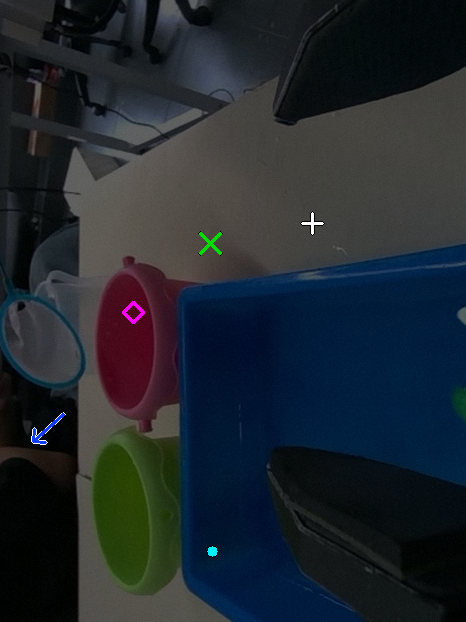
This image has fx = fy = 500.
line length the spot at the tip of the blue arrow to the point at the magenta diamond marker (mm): 780
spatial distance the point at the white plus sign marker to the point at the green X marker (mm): 135
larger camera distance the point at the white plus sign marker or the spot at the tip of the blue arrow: spot at the tip of the blue arrow
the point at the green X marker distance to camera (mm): 451
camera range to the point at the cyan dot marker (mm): 329
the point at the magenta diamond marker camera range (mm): 421
